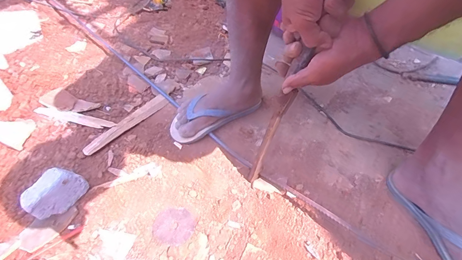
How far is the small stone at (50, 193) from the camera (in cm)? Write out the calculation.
Edges: (30, 214), (75, 172)
Physical span ≈ 11.4 cm
Apparent span = √((75 - 30)² + (214 - 172)²) = 62 px
Focal length ≈ 290 px
Distance = focal length × physical span / apparent span = 290 × 11.4 / 62 = 53.3 cm
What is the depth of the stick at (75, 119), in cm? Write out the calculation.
Edges: (35, 109), (113, 126)
Physical span ≈ 20.6 cm
Apparent span = √((113 - 35)² + (126 - 109)²) = 80 px
Distance = focal length × physical span / apparent span = 290 × 20.6 / 80 = 74.7 cm
